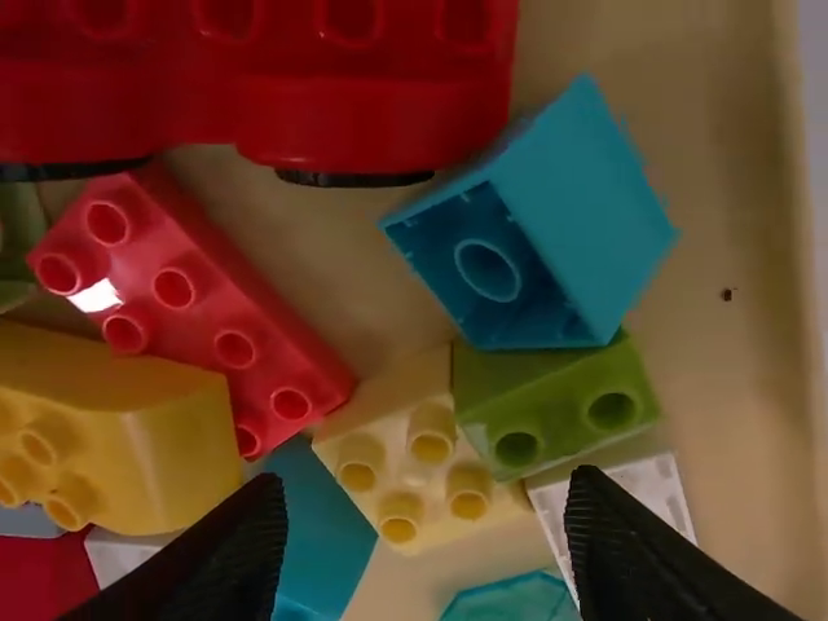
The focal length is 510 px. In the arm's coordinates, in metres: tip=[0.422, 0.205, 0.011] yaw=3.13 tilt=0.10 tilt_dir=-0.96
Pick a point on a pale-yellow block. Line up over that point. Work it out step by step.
Pale-yellow block: pixel (373, 475)
Spot straight below the gripper: (429, 472)
Error right in the picture ≈ -0.012 m
Error up in the picture ≈ -0.001 m
Picture right, in the arm's axes = (cos(yaw), sin(yaw)) = (cos(3.13), sin(3.13)) = (-1.000, 0.012)
Picture up, in the arm's axes = (-sin(yaw), cos(yaw)) = (-0.012, -1.000)
Move = error right * picture right + error up * picture up = -0.012 * (-1.000, 0.012) + (-0.001) * (-0.012, -1.000) = (0.012, 0.001) m
Goal = tip + move = (0.422, 0.205) + (0.012, 0.001) = (0.434, 0.206) m
Distance to move = sqrt(0.012^2 + 0.001^2) = 0.012 m
Already lined up (within 0.02 m)? 0.012 < 0.02, so yes
